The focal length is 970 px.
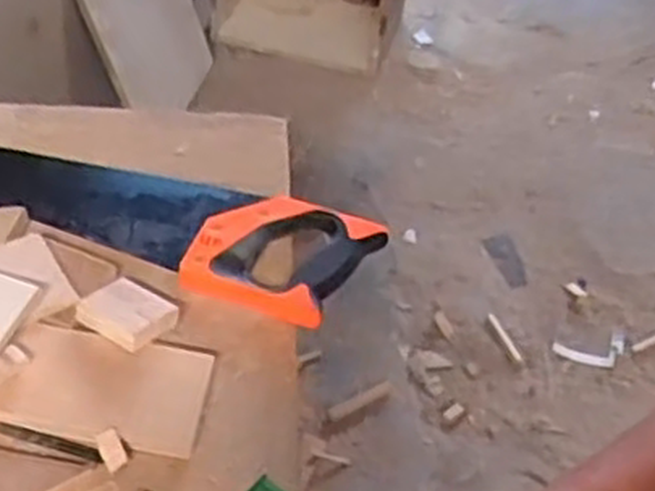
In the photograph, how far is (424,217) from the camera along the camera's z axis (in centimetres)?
193.7

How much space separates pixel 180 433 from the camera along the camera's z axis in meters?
0.690

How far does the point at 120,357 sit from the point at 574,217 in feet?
4.654

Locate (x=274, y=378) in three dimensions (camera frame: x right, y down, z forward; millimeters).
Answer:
(-41, 102, 738)

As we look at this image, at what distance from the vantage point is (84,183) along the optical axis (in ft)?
2.772

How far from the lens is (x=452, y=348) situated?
174.5 centimetres

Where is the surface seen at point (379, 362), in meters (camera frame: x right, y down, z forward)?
(0.089, 0.203, 1.684)

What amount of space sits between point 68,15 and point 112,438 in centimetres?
118.6

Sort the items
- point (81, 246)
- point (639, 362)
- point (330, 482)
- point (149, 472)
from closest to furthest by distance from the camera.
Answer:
point (149, 472)
point (81, 246)
point (330, 482)
point (639, 362)

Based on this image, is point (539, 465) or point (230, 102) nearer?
point (539, 465)

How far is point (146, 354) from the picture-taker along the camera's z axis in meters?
0.720

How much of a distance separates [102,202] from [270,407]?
0.797 ft

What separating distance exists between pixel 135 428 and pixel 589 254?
139.6 centimetres

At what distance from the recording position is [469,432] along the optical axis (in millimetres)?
1637

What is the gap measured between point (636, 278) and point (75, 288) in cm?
140.4

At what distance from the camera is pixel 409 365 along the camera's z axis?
1.700 meters

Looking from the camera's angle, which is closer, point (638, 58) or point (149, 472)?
point (149, 472)

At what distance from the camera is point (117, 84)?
1829 millimetres

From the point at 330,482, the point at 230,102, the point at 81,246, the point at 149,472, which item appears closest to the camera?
the point at 149,472

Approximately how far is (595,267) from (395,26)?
0.683m

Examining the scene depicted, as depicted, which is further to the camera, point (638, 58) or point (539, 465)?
point (638, 58)

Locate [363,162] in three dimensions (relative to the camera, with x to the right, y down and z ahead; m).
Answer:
(0.072, -0.171, 2.003)

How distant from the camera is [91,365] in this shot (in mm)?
707
